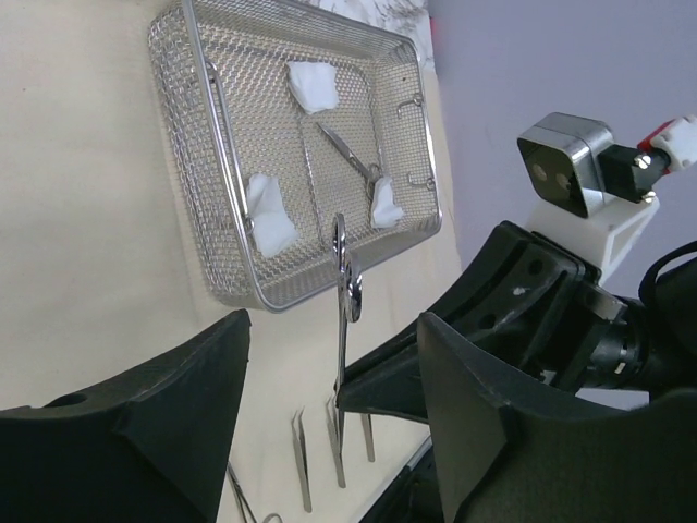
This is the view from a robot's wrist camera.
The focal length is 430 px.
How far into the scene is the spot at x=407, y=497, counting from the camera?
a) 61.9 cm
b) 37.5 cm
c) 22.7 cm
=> a)
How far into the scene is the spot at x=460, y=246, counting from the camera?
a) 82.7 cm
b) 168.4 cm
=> a)
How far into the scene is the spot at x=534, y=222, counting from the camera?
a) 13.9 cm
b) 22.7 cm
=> b)
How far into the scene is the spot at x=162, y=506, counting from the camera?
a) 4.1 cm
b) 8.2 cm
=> b)
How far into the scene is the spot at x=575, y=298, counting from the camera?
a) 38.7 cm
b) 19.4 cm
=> b)
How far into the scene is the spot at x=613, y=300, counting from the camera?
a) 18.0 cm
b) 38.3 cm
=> a)
